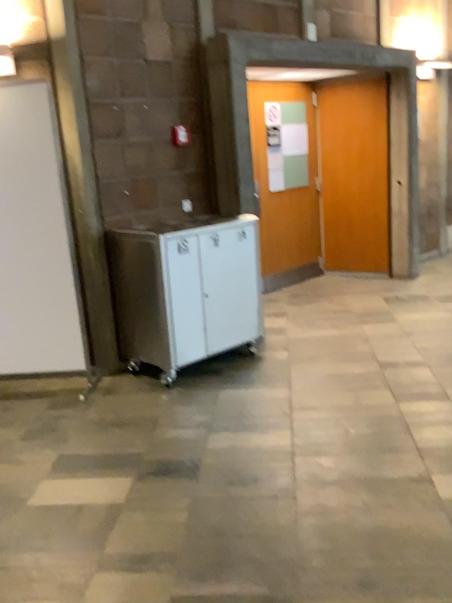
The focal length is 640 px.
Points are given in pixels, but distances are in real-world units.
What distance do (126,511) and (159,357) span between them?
58.3 inches

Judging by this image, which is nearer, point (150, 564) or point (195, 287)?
point (150, 564)

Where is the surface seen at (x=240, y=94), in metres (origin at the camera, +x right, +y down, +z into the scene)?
(0.11, -1.53, 4.73)

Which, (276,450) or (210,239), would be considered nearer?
(276,450)

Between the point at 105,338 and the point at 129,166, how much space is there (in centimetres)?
121

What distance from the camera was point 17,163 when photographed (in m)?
3.92

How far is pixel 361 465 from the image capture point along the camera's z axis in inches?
118

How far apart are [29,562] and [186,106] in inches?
131

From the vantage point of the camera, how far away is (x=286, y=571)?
2.30 meters

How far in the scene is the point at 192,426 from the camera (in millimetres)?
3576

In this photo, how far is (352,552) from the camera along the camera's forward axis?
7.79 ft

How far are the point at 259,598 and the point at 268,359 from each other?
246 cm

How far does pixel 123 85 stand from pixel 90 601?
325 cm

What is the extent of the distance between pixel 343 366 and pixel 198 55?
8.18 ft

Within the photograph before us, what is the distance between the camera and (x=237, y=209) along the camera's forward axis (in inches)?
194

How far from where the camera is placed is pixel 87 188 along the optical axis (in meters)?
4.18

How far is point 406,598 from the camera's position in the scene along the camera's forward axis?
6.97 ft

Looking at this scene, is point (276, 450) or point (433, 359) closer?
point (276, 450)

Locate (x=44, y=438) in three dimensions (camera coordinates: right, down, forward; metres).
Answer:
(-1.01, 0.76, 3.56)

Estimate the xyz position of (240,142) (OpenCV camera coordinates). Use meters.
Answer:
(0.11, -1.19, 4.81)

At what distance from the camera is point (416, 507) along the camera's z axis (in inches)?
103

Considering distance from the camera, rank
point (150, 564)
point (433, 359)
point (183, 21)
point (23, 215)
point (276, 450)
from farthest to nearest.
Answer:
point (183, 21)
point (433, 359)
point (23, 215)
point (276, 450)
point (150, 564)

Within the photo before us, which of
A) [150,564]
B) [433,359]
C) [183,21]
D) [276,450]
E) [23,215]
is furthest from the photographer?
[183,21]
